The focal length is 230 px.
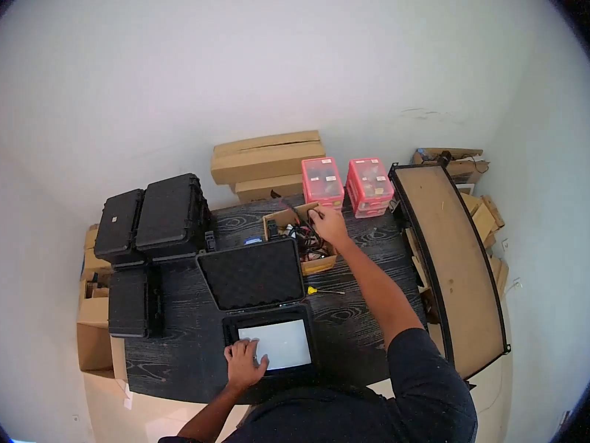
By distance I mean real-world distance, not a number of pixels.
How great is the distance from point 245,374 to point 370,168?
81.5 cm

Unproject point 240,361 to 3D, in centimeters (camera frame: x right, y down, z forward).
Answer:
(-15.0, 40.1, 54.0)

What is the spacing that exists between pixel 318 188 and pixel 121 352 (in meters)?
1.063

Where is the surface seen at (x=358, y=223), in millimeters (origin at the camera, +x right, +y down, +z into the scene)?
(254, 8, 876)

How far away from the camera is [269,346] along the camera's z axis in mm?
613

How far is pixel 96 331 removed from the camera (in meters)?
0.786

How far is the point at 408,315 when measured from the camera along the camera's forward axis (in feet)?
1.290

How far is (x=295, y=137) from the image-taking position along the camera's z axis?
1127mm

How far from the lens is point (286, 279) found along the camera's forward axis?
0.619 m

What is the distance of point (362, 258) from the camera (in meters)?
0.519

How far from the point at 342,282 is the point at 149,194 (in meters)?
0.772

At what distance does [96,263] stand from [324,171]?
5.823ft

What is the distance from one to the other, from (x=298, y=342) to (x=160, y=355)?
20.35 inches

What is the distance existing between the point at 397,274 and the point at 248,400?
70.0 centimetres

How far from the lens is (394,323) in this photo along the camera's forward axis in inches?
15.65

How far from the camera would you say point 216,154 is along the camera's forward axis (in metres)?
1.099

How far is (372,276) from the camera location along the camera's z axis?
486 mm

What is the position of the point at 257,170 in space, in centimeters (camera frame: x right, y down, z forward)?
(-18.2, -25.0, 107.4)
